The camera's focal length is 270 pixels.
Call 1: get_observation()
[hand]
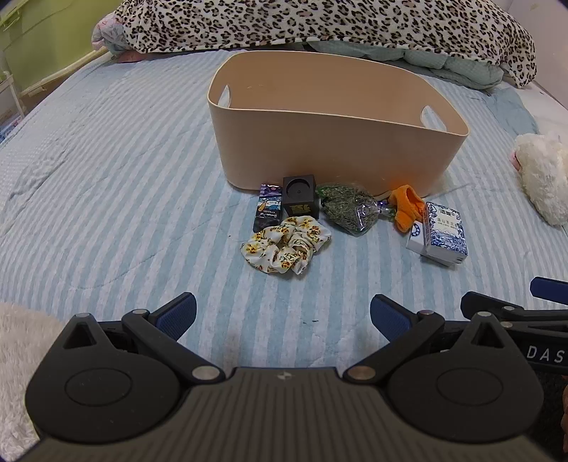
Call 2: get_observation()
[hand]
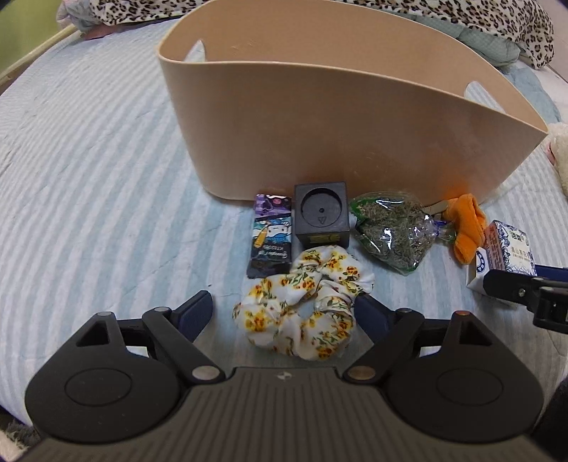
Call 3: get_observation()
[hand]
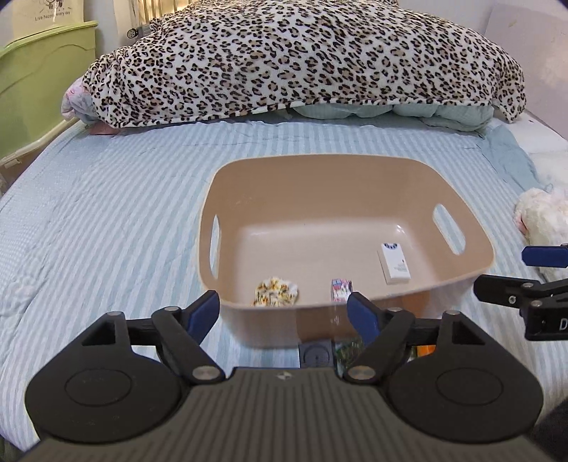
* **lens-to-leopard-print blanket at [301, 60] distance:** 54 cm.
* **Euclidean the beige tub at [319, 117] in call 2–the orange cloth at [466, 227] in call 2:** 13 cm.
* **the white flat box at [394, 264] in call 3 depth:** 33 cm.
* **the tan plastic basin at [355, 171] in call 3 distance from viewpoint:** 34 cm.
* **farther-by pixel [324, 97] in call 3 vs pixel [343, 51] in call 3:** 9 cm.
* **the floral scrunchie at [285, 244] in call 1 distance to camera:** 25 cm.
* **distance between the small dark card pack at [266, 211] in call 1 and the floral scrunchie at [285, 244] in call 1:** 4 cm.
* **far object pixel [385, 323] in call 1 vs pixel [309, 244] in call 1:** Pixel [309, 244] in call 1.
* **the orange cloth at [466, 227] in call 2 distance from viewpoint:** 16 cm.
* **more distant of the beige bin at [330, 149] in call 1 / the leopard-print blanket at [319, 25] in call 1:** The leopard-print blanket.
